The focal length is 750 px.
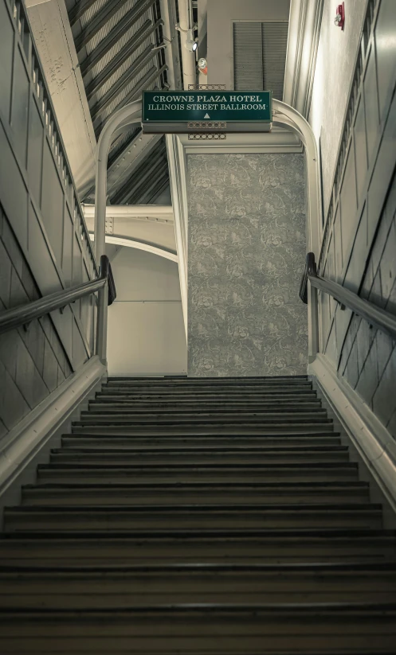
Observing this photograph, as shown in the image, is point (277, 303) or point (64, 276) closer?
point (64, 276)

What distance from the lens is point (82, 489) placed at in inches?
147

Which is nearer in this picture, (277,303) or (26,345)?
(26,345)

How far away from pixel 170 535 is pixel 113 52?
8.99m

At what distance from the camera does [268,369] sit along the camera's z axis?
9.94 metres

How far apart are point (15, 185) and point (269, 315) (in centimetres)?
622

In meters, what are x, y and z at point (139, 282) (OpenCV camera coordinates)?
(-1.46, -1.12, 18.45)

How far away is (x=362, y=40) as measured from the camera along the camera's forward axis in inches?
189

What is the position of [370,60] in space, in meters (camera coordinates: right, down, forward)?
(1.05, -1.62, 4.52)

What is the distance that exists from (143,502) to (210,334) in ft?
21.2

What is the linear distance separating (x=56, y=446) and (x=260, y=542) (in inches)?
67.7

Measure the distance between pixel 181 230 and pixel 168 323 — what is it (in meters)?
6.20

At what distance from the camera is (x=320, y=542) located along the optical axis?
314 cm

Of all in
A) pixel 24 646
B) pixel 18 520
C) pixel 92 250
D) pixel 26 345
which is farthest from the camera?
pixel 92 250

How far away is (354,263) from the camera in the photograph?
4.87 m

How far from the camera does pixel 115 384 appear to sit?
6.21m

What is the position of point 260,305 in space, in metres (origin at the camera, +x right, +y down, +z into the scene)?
(0.85, -0.30, 10.12)

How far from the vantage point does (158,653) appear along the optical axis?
2.41m

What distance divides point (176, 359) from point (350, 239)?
13.1 m

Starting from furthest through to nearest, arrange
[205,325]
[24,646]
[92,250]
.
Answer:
1. [205,325]
2. [92,250]
3. [24,646]

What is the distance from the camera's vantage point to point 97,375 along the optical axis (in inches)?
245

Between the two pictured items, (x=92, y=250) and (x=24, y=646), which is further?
(x=92, y=250)

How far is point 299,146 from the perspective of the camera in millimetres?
10398
